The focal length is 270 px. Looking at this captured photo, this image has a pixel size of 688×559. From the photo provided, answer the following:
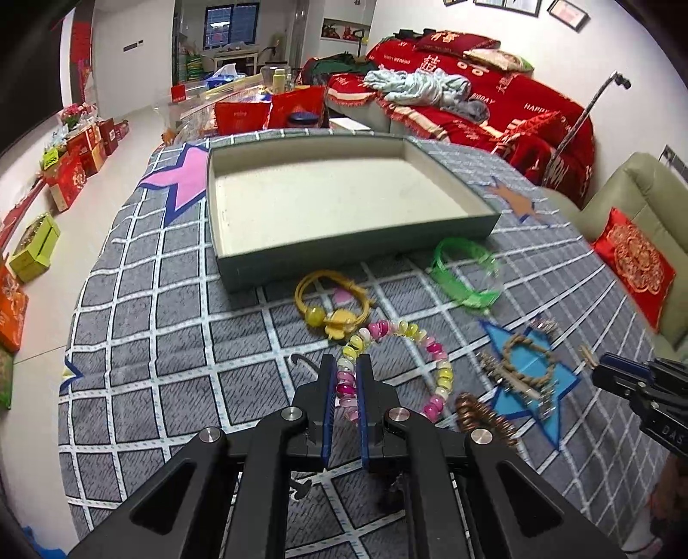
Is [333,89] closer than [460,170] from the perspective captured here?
No

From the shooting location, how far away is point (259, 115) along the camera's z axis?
563 mm

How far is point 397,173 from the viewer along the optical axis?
33.7cm

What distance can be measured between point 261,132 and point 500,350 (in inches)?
18.08

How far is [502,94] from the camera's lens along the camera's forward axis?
3.756 ft

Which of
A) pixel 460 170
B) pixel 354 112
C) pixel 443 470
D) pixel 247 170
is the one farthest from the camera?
pixel 354 112

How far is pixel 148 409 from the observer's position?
119 mm

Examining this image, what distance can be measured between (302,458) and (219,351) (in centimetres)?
11.1

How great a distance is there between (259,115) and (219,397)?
70.7 cm

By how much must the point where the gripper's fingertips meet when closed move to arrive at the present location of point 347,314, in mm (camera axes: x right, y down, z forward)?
(1, -21, 48)

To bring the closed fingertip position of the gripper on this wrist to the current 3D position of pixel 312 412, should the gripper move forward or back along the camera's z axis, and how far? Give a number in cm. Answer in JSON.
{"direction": "back", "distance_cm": 4.9}

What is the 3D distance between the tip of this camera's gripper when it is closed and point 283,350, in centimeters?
5.1

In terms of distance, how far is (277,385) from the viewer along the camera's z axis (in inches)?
5.79

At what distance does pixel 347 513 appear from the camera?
0.107 meters

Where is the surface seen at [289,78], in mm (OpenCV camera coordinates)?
(-244, -914, 832)

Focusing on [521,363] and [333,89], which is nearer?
[521,363]

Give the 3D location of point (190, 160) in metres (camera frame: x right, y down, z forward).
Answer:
(-0.230, -0.197, 0.304)

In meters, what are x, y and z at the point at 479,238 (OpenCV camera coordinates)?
(0.152, -0.064, 0.273)

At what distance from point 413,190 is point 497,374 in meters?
0.240

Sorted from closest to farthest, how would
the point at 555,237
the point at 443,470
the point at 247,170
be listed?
1. the point at 443,470
2. the point at 247,170
3. the point at 555,237

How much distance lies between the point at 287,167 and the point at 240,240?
0.144 metres

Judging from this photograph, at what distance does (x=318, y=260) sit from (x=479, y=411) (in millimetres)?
154

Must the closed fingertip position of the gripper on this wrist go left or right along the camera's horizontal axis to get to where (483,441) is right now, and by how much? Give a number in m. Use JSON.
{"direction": "right", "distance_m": 0.040}

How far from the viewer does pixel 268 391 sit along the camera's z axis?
5.65 inches

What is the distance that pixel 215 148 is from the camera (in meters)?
0.262

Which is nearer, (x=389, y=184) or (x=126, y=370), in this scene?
(x=126, y=370)

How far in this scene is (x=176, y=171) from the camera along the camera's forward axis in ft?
0.931
